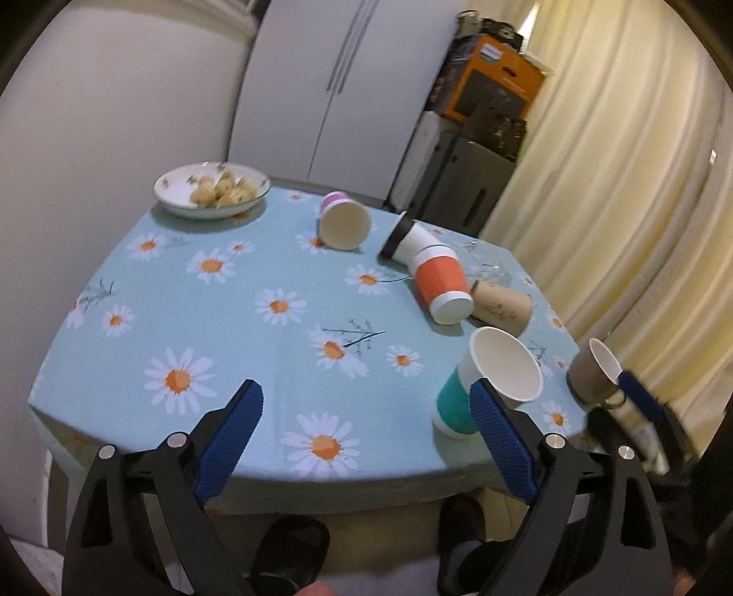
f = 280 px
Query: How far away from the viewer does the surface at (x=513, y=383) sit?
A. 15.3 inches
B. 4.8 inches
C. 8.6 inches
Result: C
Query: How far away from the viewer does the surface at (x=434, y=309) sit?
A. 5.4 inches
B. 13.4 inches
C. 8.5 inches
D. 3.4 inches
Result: B
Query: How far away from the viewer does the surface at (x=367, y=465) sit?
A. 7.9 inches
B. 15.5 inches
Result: A
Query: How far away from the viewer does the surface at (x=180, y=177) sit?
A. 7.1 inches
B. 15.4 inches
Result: B
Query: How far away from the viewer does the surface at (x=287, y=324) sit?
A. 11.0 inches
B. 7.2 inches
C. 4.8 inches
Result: A
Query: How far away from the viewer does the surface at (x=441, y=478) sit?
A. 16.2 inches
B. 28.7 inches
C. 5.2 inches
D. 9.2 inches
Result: D
